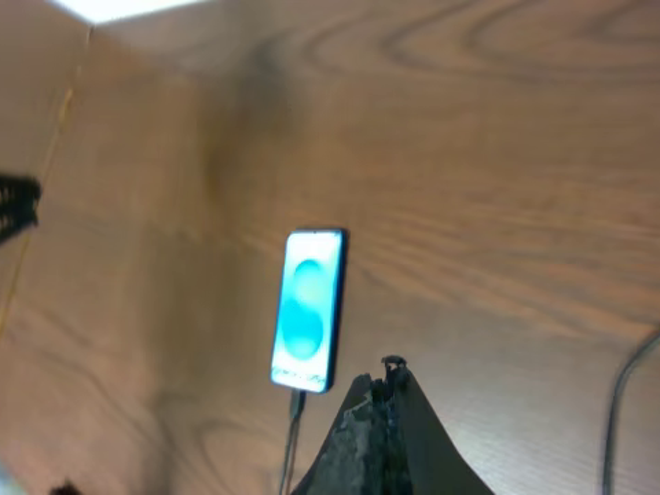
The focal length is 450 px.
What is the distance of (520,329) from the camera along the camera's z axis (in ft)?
1.10

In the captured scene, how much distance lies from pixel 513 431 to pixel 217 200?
1.396 feet

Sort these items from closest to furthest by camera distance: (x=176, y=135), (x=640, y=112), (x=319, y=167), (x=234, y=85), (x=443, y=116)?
(x=640, y=112) < (x=443, y=116) < (x=319, y=167) < (x=234, y=85) < (x=176, y=135)

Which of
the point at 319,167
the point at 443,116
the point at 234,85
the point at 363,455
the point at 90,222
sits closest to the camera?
the point at 363,455

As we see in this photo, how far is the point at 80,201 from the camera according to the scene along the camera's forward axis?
0.79 m

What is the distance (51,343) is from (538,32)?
2.694 ft

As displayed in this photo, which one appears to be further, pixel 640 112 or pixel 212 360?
pixel 212 360

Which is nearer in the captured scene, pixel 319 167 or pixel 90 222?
pixel 319 167

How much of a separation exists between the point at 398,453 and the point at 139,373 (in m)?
0.62

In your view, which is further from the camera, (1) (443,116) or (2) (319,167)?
(2) (319,167)

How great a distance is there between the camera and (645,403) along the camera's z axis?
0.28m

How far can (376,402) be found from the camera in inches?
3.05

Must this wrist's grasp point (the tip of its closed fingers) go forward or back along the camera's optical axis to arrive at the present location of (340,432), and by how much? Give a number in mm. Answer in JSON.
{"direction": "back", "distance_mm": 24}

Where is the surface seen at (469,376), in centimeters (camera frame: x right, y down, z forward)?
(11.3, 10.4, 35.2)

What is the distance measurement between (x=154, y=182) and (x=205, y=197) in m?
0.12

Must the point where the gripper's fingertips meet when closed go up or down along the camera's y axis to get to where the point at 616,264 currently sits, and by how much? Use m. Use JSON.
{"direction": "up", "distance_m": 0.022}

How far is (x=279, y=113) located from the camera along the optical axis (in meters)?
0.54

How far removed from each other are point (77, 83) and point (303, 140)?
0.62 metres

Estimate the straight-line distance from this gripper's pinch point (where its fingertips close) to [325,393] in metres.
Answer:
0.35

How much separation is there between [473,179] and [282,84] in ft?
0.92

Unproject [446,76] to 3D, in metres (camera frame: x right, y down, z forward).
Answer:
(0.111, -0.162, 0.413)

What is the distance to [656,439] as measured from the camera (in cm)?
27.2

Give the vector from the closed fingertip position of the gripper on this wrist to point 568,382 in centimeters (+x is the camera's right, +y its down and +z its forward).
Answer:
(16.5, 6.4, 21.4)

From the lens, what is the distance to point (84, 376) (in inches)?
27.14

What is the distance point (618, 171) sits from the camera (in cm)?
31.2

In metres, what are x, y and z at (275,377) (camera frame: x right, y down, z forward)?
(-0.054, 0.132, 0.462)

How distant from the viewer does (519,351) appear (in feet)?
1.09
